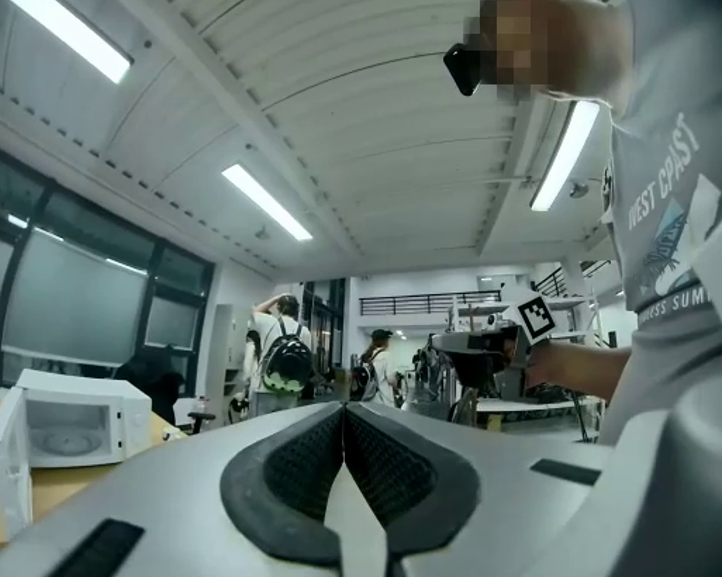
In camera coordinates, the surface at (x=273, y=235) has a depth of 2.9 m.
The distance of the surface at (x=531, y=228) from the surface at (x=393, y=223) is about 2.0 m.
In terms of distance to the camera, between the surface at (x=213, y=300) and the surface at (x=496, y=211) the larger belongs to the surface at (x=213, y=300).
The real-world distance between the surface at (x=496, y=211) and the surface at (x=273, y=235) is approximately 2.9 m.
